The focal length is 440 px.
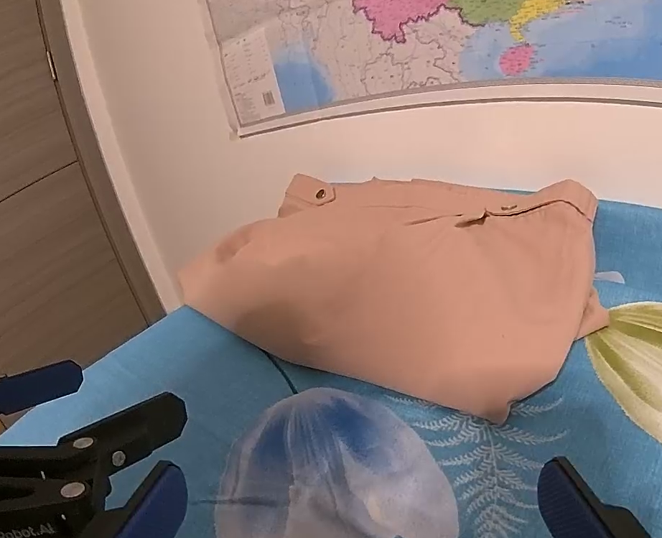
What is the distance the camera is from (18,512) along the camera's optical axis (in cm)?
7.8

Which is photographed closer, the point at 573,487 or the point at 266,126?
the point at 573,487

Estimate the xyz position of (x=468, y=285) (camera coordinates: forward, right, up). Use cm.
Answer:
(24.8, 7.9, -0.8)

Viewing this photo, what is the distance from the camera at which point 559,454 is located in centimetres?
16.3

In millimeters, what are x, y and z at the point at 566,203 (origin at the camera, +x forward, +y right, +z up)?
(300, 175, 56)

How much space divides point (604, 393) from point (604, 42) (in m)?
0.261

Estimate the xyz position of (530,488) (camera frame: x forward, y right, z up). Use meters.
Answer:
(0.154, 0.083, -0.089)

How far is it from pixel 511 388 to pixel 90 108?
1308 mm

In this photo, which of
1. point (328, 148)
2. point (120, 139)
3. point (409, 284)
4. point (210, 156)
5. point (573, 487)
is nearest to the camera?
point (573, 487)

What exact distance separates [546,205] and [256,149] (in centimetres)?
49.0

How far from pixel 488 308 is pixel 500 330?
0.016 meters

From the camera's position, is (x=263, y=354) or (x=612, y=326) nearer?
(x=612, y=326)

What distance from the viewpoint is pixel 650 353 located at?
19.5 cm

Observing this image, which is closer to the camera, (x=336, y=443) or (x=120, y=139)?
(x=336, y=443)

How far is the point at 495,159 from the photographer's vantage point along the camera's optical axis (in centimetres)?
39.4

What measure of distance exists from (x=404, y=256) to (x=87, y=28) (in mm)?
1220

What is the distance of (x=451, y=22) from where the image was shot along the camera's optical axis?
35.1 centimetres

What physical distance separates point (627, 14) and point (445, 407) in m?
0.309

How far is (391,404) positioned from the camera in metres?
0.226

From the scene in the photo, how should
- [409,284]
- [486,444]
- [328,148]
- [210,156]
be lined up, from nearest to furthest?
[486,444] → [409,284] → [328,148] → [210,156]

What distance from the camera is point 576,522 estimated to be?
3.02 inches

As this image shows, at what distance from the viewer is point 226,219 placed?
0.866m

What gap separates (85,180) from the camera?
3.719 feet
